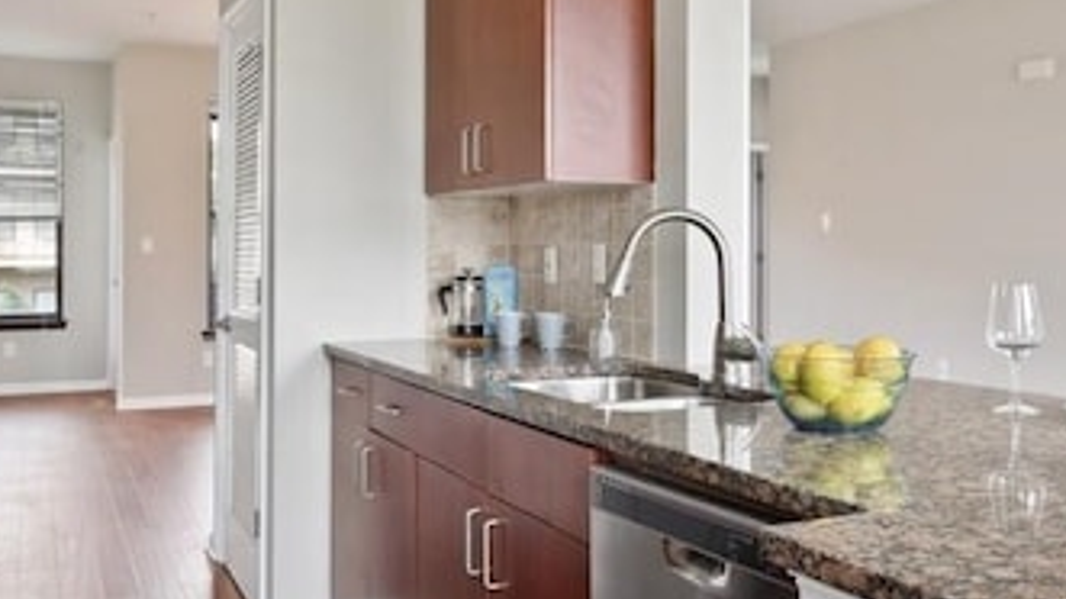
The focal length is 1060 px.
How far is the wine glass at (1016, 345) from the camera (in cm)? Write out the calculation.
Endpoints: (1014, 279), (1014, 417)
Actual span ~ 22.6 cm
Span in pixels = 417 - 279 = 138 px
Distance = focal length * actual span / span in pixels = 1060 * 22.6 / 138 = 173.6 cm
